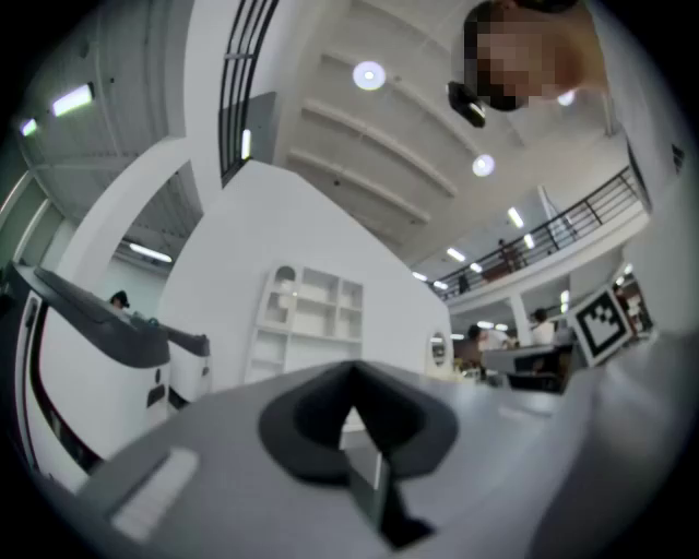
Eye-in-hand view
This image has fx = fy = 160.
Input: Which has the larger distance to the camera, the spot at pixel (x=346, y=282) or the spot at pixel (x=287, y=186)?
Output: The spot at pixel (x=287, y=186)
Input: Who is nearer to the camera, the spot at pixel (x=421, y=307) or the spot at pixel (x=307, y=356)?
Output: The spot at pixel (x=307, y=356)
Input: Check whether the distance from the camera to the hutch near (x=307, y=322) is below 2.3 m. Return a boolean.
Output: True
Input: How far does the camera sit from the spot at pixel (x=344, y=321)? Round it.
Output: 1.8 m
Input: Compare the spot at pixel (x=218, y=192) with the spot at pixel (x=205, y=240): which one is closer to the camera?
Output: The spot at pixel (x=205, y=240)
